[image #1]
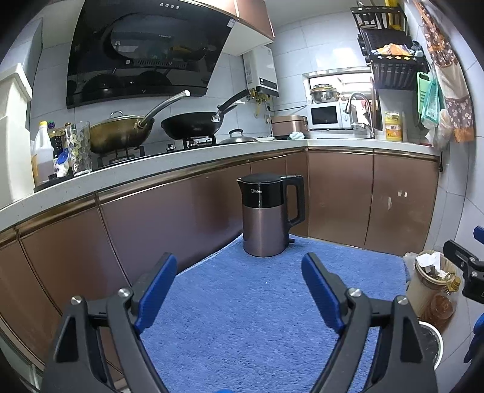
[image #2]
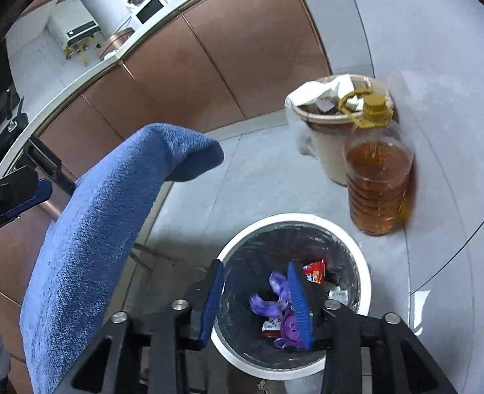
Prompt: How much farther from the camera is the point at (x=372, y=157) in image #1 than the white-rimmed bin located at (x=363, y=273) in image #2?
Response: 25.7 inches

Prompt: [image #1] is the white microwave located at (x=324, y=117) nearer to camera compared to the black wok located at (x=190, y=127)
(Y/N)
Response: N

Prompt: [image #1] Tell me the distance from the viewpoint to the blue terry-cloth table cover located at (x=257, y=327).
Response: about 12.5 inches

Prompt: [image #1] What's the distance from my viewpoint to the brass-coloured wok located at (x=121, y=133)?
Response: about 21.0 inches

